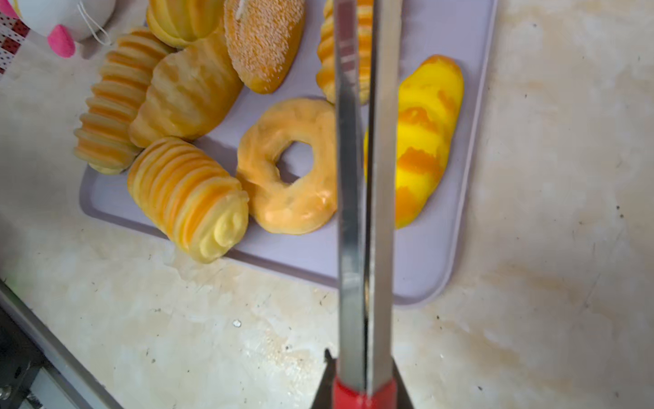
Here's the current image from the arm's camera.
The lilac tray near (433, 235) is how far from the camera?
20.8 centimetres.

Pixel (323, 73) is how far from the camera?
24.6 centimetres.

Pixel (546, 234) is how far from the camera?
18.3 centimetres.

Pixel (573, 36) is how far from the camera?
20.6 centimetres.

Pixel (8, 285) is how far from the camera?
37.4 centimetres.

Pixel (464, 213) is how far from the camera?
20.6 centimetres.

